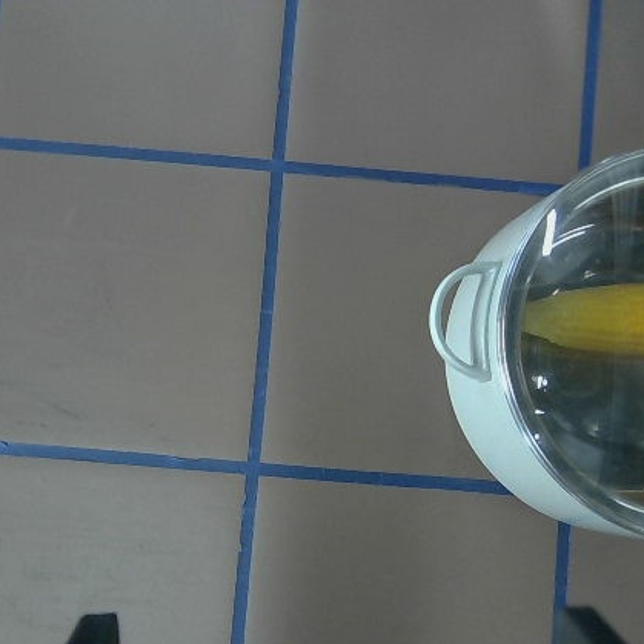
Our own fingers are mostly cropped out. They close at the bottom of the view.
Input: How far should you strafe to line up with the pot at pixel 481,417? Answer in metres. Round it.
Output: right: 0.12 m
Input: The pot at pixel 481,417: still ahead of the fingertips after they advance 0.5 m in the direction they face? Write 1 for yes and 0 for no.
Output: 0
